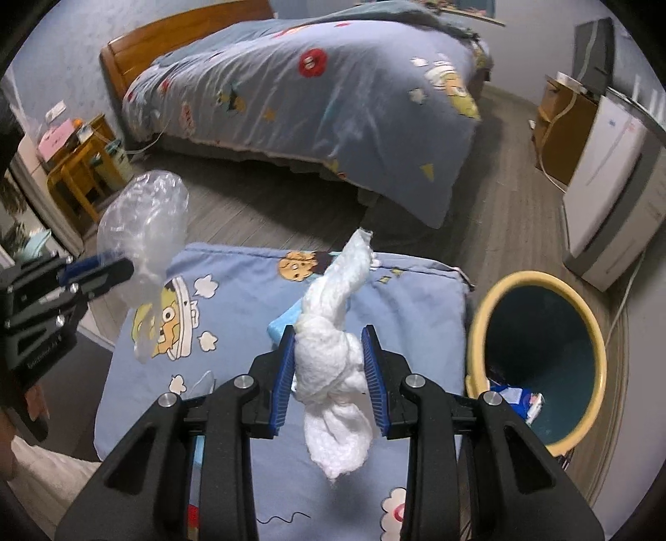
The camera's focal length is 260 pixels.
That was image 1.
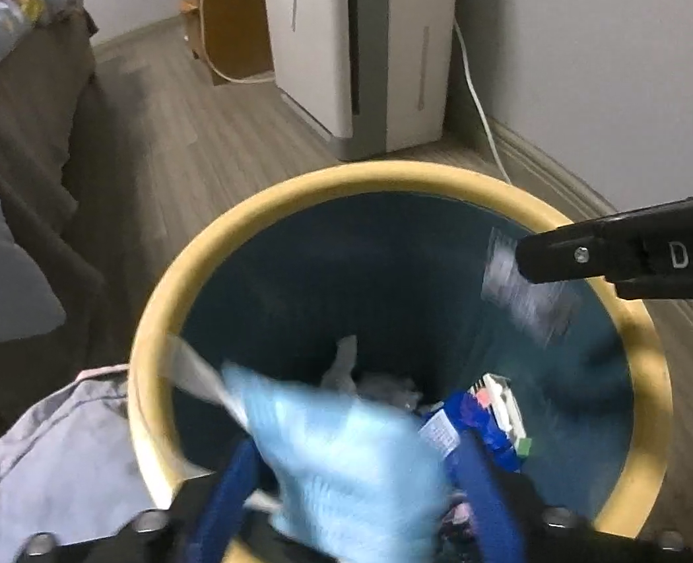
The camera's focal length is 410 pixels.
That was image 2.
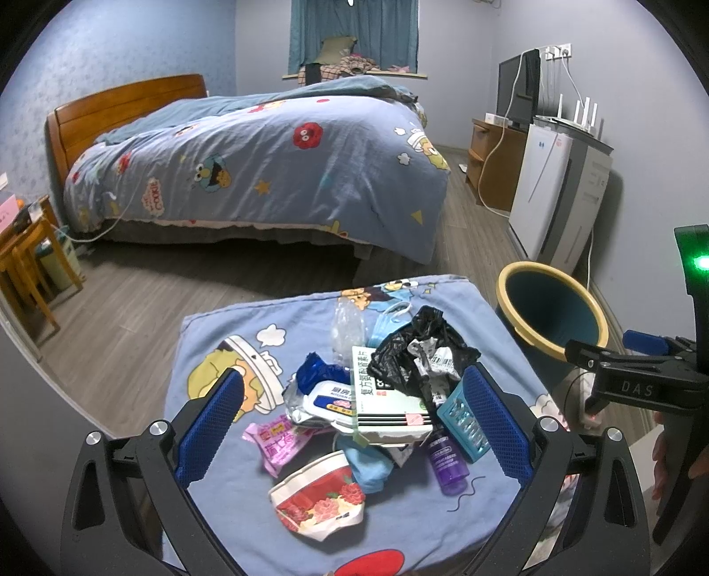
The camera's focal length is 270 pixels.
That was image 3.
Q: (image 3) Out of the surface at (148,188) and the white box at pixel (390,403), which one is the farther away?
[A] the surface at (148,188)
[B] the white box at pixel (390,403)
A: [A] the surface at (148,188)
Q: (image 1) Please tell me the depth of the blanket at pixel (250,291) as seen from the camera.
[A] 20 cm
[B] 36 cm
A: [B] 36 cm
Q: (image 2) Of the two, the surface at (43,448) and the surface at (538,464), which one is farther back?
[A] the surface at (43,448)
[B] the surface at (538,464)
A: [B] the surface at (538,464)
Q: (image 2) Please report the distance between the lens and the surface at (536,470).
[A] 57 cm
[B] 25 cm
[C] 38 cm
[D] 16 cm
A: [B] 25 cm
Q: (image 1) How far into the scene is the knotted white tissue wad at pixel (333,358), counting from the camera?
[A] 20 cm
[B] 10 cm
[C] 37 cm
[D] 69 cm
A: [B] 10 cm
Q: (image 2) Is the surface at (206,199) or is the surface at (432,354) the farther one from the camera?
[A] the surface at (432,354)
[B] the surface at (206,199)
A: [B] the surface at (206,199)
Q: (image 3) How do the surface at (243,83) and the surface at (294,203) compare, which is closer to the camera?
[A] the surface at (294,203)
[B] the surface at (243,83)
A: [A] the surface at (294,203)
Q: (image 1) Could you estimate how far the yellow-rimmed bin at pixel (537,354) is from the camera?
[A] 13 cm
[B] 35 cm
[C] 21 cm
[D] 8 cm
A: [B] 35 cm
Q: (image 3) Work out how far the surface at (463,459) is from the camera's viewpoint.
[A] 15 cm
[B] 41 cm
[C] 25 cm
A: [C] 25 cm
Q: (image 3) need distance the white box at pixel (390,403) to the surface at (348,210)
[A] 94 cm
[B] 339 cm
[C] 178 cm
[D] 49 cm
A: [D] 49 cm
